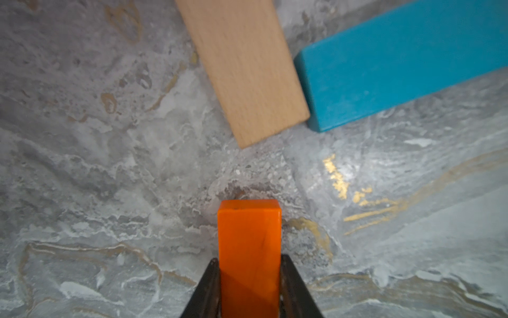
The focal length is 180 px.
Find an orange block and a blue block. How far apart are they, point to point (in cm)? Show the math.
Orange block: pixel (249, 219), depth ≈ 7.9 cm
Blue block: pixel (432, 43), depth ≈ 6.3 cm
Offset across the image ≈ 9.0 cm
Depth offset = 7.9 - 6.3 = 1.6 cm
Total distance = √(offset across the image² + depth offset²) = √(9.0² + 1.6²) = 9.1 cm
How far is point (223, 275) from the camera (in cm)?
8.2
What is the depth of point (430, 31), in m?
0.062
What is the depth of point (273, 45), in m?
0.068
